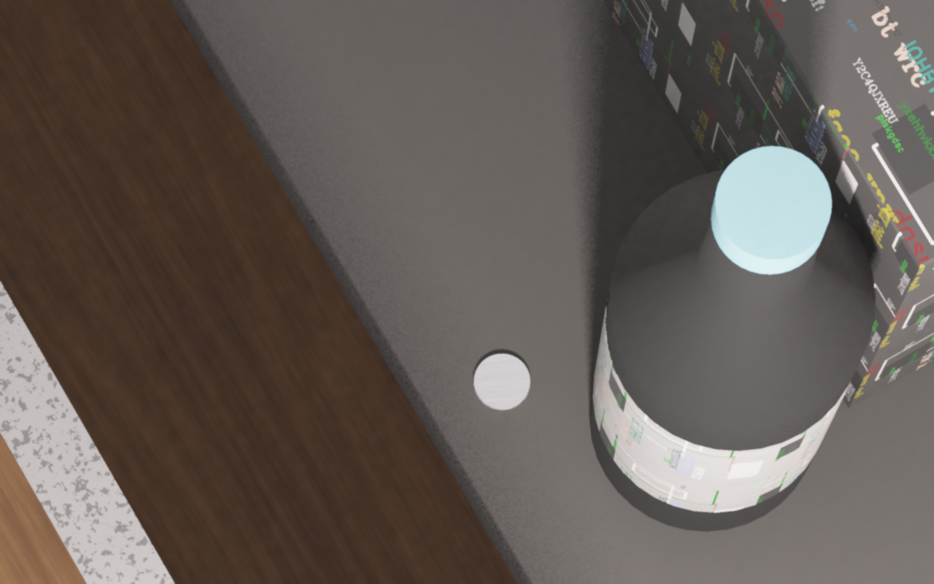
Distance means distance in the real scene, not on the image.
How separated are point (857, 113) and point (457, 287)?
23.9 cm

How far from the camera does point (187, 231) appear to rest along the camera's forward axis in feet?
6.790

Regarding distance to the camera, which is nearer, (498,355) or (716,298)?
(716,298)

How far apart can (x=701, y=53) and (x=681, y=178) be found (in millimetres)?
102

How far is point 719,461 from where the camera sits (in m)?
1.195

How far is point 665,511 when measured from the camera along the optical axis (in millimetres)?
1301

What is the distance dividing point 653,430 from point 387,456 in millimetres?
862

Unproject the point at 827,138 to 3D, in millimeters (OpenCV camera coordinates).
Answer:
(103, -44, 1149)

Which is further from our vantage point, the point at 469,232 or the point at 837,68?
the point at 469,232

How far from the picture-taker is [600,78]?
1.356 metres

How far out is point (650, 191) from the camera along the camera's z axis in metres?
1.348

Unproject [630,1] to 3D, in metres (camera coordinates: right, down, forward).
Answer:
(0.053, -0.095, 1.317)

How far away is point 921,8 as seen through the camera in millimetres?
1142

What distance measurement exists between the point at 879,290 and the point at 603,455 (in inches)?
5.88

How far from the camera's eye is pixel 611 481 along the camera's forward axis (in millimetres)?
1323

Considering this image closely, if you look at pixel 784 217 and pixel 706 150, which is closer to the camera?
pixel 784 217

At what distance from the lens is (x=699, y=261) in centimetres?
109.5

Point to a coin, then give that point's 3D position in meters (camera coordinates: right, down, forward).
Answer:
(502,382), at (0.012, 0.030, 1.332)
